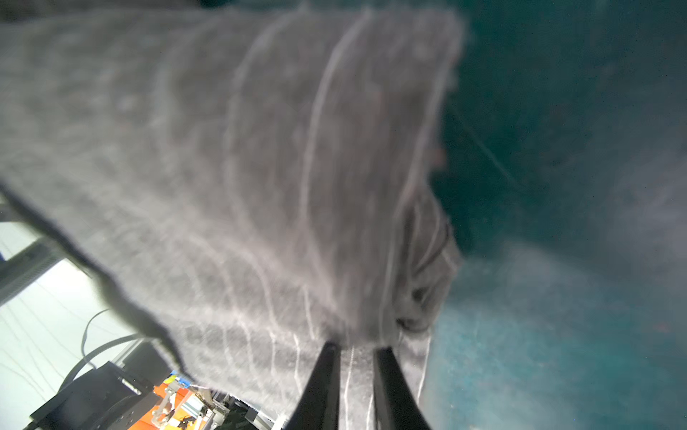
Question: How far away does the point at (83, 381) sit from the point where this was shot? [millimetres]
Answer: approx. 295 millimetres

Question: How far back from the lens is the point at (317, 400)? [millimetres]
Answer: approx. 68 millimetres

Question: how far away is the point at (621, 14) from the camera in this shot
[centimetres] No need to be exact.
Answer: approx. 4 centimetres

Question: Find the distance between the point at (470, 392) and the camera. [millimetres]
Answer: approx. 116 millimetres

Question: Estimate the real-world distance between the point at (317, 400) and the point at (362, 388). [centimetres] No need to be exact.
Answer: approx. 5 centimetres

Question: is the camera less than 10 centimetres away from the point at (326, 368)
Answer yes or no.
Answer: yes

